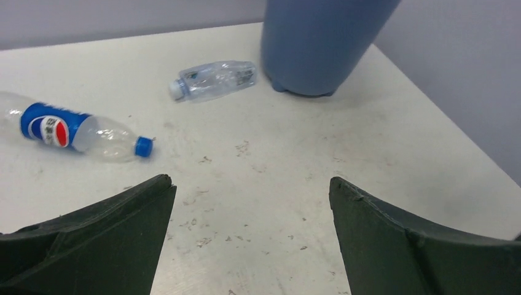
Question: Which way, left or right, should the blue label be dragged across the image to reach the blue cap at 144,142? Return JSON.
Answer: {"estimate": "right"}

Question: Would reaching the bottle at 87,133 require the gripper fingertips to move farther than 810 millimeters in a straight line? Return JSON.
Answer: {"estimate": false}

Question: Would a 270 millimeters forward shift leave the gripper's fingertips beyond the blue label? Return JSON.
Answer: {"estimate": true}

